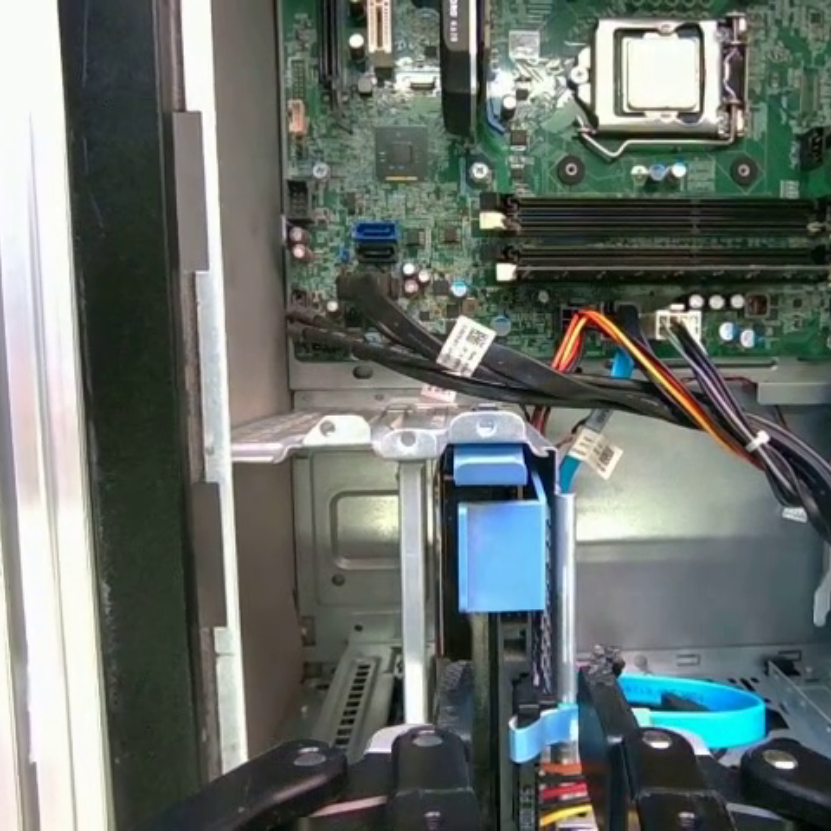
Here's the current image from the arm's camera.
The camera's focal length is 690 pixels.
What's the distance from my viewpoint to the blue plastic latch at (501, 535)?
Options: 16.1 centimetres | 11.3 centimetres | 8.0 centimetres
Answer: 16.1 centimetres
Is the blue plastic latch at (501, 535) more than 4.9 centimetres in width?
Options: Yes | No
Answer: No
